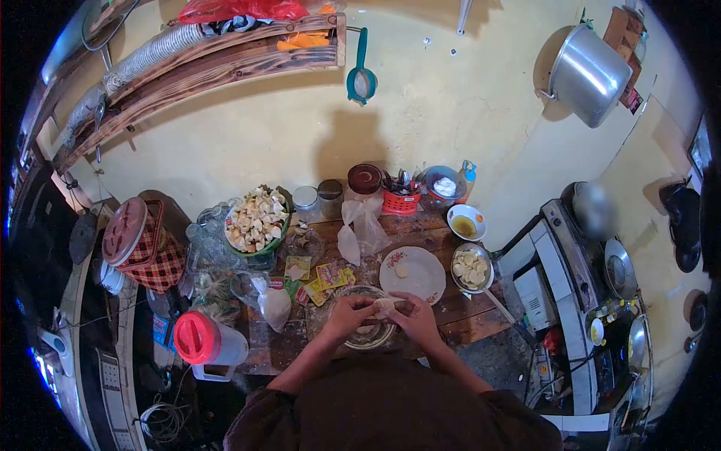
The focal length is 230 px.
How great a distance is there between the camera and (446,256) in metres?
0.79

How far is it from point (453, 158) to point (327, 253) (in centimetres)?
56.4

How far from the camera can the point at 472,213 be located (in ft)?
2.76

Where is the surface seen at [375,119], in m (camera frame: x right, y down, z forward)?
(0.028, -0.285, 0.615)

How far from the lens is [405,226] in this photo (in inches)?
33.42

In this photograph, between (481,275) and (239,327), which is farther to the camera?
(481,275)

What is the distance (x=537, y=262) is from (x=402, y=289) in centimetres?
127.9

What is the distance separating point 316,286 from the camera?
0.69 m

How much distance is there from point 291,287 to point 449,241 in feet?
1.89

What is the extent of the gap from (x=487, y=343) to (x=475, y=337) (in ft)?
3.37

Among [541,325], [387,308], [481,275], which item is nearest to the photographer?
[387,308]

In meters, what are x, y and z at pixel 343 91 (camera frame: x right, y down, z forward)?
(-0.055, -0.324, 0.519)

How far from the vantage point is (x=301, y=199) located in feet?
2.49

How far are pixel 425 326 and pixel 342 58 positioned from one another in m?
0.47

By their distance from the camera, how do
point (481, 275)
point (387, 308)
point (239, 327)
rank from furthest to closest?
1. point (481, 275)
2. point (239, 327)
3. point (387, 308)

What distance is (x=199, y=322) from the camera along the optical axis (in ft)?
1.26

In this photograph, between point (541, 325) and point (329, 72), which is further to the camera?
point (541, 325)

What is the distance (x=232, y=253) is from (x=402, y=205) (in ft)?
2.09

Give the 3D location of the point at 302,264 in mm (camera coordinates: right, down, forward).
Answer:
(-204, 145, 726)

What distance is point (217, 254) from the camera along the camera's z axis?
0.70m

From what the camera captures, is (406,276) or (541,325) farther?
(541,325)

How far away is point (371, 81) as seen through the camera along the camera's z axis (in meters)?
0.47

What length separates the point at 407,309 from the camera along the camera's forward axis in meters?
0.43
